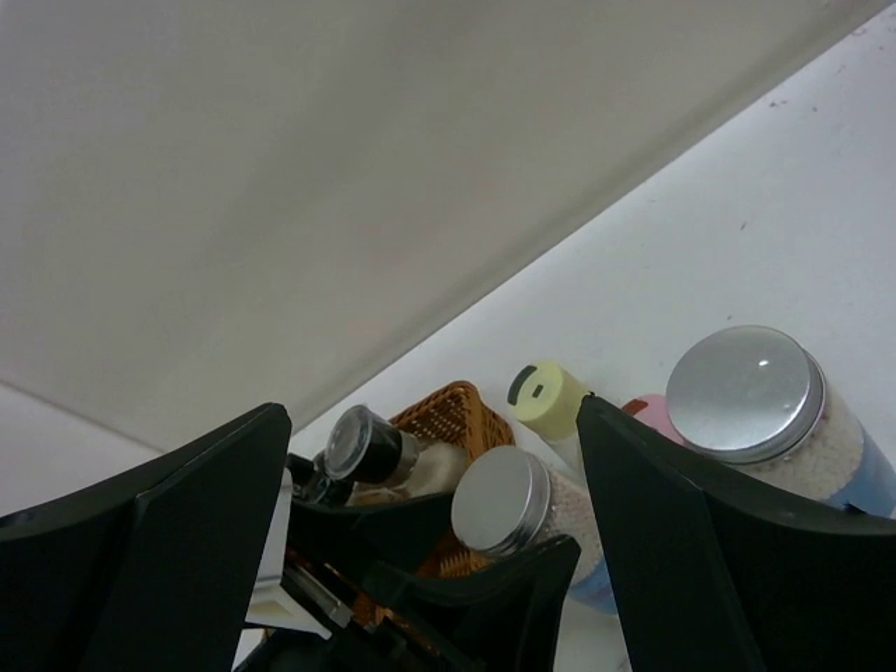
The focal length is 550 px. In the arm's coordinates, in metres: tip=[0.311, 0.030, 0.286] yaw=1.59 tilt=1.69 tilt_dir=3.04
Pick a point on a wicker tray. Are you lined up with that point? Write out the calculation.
Wicker tray: pixel (452, 416)
Going straight down, the gripper lands at: (818, 666)
Error right in the picture ≈ -0.200 m
Error up in the picture ≈ 0.263 m
Picture right, in the arm's axes = (cos(yaw), sin(yaw)) = (cos(1.59), sin(1.59)) = (-0.019, 1.000)
Picture up, in the arm's axes = (-sin(yaw), cos(yaw)) = (-1.000, -0.019)
Move = error right × picture right + error up × picture up = -0.200 × (-0.019, 1.000) + 0.263 × (-1.000, -0.019) = (-0.259, -0.205) m
Goal = tip + move = (0.311, 0.030) + (-0.259, -0.205) = (0.052, -0.175) m
Length of the move = √((-0.259)² + (-0.205)²) = 0.330 m
Lined up (within 0.02 m)? 0.330 ≥ 0.02, so no
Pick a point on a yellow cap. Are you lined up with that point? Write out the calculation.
Yellow cap: pixel (546, 392)
Going straight down, the gripper lands at: (818, 666)
Error right in the picture ≈ -0.054 m
Error up in the picture ≈ 0.149 m
Picture right, in the arm's axes = (cos(yaw), sin(yaw)) = (cos(1.59), sin(1.59)) = (-0.019, 1.000)
Picture up, in the arm's axes = (-sin(yaw), cos(yaw)) = (-1.000, -0.019)
Move = error right × picture right + error up × picture up = -0.054 × (-0.019, 1.000) + 0.149 × (-1.000, -0.019) = (-0.148, -0.057) m
Goal = tip + move = (0.311, 0.030) + (-0.148, -0.057) = (0.163, -0.027) m
Length of the move = √((-0.148)² + (-0.057)²) = 0.159 m
Lined up (within 0.02 m)? 0.159 ≥ 0.02, so no
